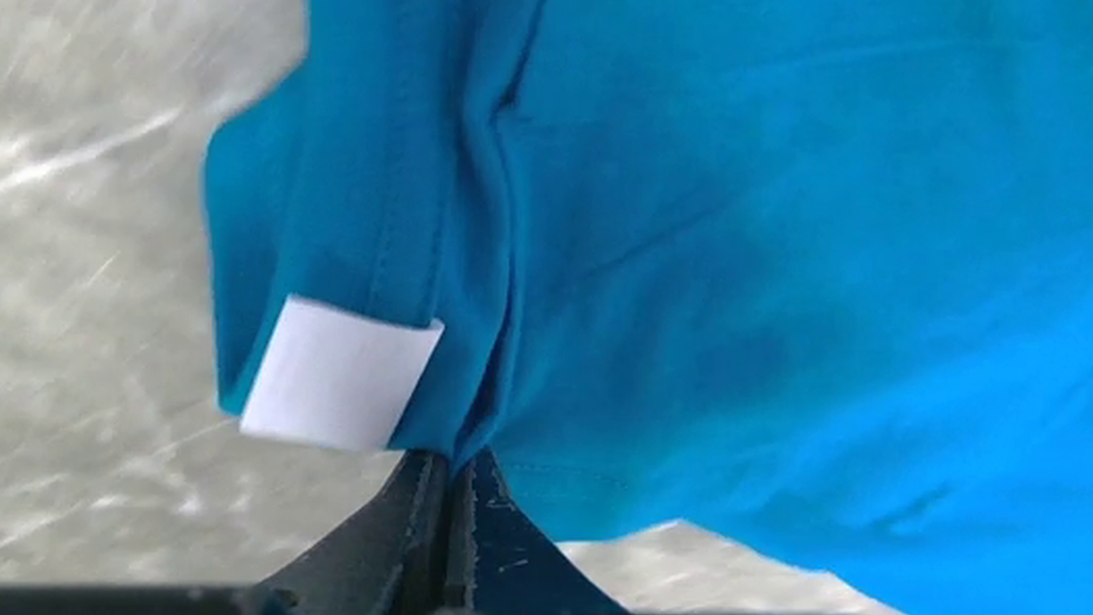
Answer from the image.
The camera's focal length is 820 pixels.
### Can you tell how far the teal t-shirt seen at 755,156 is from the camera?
Approx. 15 centimeters.

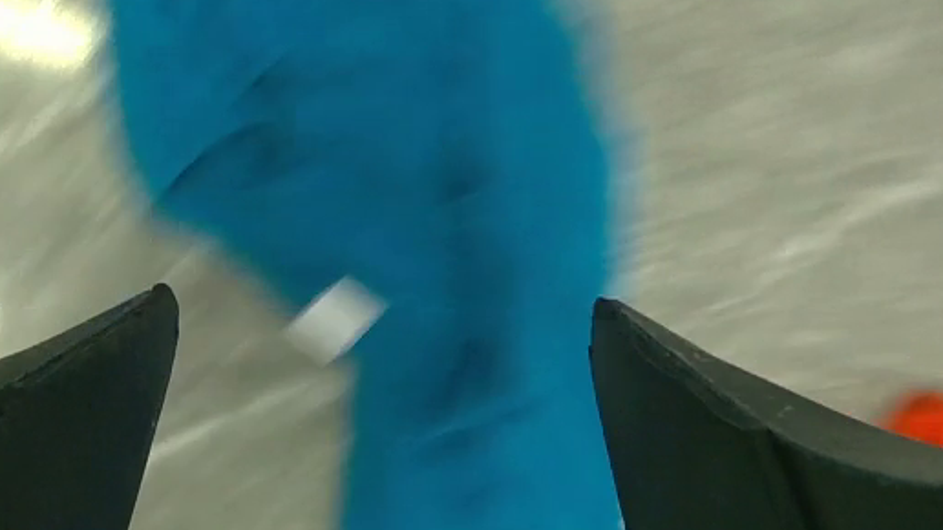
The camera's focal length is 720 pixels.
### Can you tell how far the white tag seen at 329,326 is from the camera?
Approx. 31 centimeters.

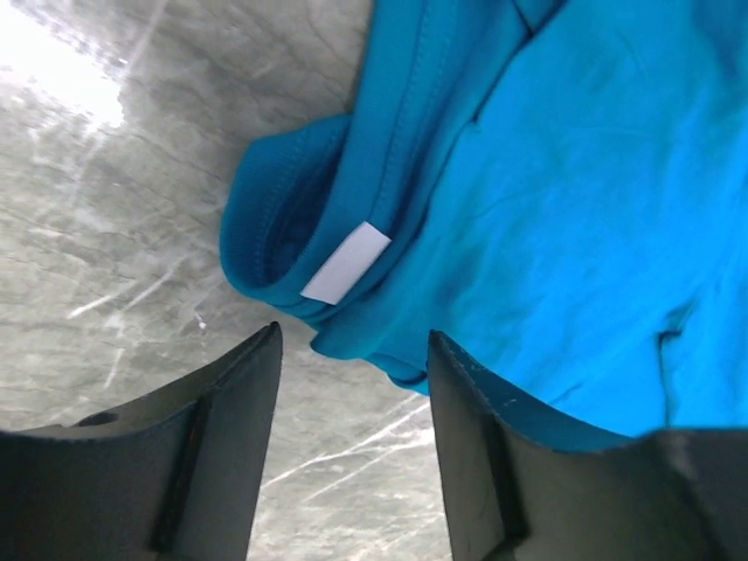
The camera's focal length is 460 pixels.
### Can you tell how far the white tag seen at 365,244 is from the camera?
Approx. 13 centimeters.

